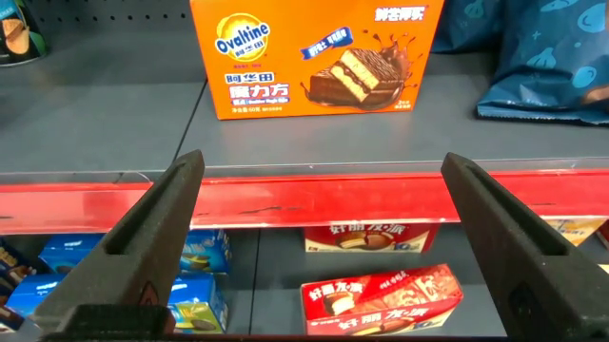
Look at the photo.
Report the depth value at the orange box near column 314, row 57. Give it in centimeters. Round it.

24 centimeters

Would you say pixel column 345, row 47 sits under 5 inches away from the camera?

no

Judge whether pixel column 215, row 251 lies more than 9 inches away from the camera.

yes

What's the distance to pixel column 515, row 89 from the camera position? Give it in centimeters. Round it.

26 centimeters

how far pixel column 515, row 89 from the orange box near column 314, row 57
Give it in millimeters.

173 millimeters

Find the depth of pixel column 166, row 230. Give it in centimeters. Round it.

9 centimeters

